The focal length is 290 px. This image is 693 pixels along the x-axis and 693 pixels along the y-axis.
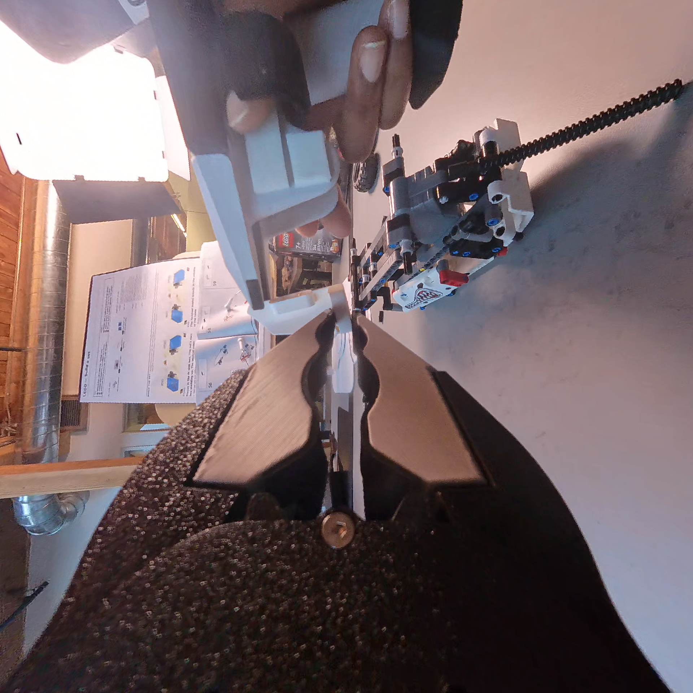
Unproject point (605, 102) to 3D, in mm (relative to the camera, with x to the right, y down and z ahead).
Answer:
(129, -121, 145)

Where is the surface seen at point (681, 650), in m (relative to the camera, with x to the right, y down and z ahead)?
(0.132, 0.120, 0.115)

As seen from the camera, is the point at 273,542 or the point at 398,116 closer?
the point at 273,542

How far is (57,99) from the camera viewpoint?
45.4cm

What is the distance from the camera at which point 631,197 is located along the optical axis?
0.439 ft

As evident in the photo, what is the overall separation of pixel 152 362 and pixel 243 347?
199 millimetres

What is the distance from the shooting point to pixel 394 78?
0.125 m

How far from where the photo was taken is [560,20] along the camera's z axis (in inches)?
6.59

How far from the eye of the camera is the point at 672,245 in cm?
12.0

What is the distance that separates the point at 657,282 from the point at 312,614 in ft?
0.571

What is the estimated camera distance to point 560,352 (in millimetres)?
165

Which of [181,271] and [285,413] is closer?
[285,413]

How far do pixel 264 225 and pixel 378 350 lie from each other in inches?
4.02

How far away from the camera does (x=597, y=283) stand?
14.7cm

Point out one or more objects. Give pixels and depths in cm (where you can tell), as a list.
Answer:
- dark set box (307, 243)
- half-built model (450, 225): 17.9 cm
- printed instruction sheet (142, 330): 58.5 cm
- long black toothed strip (602, 120): 12.8 cm

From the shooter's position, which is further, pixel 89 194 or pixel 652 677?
pixel 89 194

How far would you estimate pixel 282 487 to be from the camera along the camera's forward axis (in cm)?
6.6

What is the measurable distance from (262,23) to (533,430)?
0.763 ft
